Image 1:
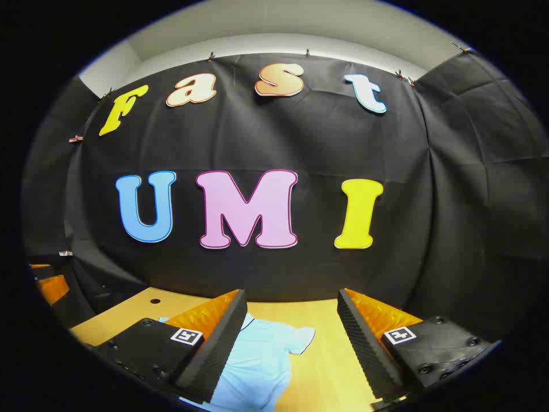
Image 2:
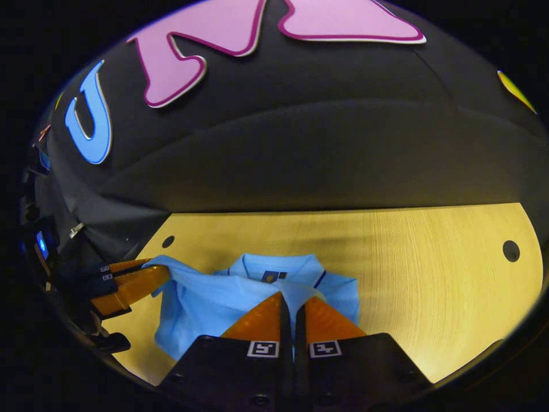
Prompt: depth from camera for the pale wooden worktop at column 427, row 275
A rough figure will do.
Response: About 184 mm

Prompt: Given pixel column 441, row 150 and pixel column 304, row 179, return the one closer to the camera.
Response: Pixel column 441, row 150

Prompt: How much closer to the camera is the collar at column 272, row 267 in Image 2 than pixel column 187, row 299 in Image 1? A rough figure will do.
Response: 394 mm

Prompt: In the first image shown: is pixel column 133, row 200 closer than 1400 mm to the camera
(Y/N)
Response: Y

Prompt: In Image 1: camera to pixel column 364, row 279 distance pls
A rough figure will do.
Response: About 700 mm

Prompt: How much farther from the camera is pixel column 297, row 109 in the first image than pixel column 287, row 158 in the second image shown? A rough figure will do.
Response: 393 mm

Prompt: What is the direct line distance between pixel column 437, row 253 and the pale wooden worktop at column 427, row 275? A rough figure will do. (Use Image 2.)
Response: About 50 mm

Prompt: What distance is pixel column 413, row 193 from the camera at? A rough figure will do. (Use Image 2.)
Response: About 258 mm

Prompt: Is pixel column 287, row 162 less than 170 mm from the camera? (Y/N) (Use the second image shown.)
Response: N

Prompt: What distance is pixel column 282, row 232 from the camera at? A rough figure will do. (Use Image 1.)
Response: About 679 mm

